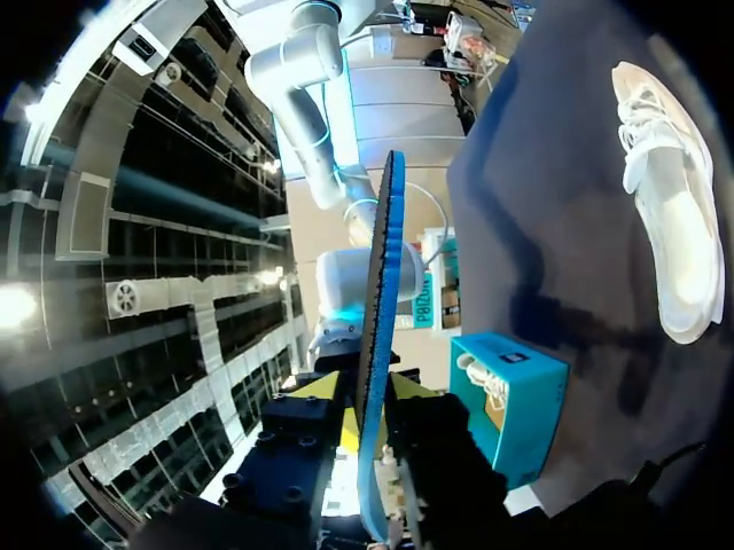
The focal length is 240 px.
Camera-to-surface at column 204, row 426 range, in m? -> It's about 3.56 meters away.
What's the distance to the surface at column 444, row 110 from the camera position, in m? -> Looks like 2.01 meters.
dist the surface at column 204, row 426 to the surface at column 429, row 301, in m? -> Around 5.13 meters.
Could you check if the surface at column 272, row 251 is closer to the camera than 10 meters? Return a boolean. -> True
